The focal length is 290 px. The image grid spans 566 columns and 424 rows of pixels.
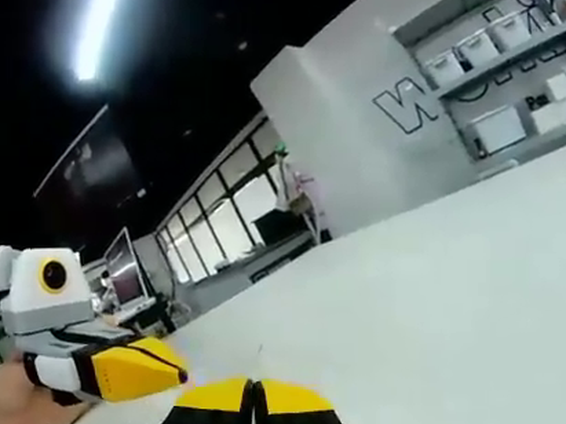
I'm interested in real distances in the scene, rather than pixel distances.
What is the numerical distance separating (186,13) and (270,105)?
132.3 centimetres

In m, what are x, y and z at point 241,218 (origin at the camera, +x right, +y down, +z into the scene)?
(-0.651, 0.097, 4.597)

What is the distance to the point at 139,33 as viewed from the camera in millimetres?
1810

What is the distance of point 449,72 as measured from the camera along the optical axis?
5.457 feet

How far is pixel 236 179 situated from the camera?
175.36 inches

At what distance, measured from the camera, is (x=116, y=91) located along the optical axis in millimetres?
2240

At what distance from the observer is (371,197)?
2597 mm

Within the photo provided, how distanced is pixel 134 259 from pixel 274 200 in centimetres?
339.4

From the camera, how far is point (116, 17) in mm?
1537

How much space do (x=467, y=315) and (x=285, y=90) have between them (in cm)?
288.4

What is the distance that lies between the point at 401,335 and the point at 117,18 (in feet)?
7.955

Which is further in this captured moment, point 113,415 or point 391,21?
point 391,21

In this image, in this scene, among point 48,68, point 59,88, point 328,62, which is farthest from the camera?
point 328,62

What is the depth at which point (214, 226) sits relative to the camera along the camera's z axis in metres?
5.035

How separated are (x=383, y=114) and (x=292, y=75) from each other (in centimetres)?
98.2

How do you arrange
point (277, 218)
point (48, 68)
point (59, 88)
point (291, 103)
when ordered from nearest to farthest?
1. point (48, 68)
2. point (59, 88)
3. point (291, 103)
4. point (277, 218)

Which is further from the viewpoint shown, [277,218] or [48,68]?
[277,218]

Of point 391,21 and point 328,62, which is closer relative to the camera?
point 391,21

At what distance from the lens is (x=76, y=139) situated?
2.581 ft

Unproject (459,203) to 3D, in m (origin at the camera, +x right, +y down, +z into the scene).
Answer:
(0.504, -0.039, 0.725)

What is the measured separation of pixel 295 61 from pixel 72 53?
201.7cm

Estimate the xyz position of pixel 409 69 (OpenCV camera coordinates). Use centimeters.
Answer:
(108.7, -121.1, 208.5)

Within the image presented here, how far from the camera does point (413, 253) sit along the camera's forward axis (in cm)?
51.8
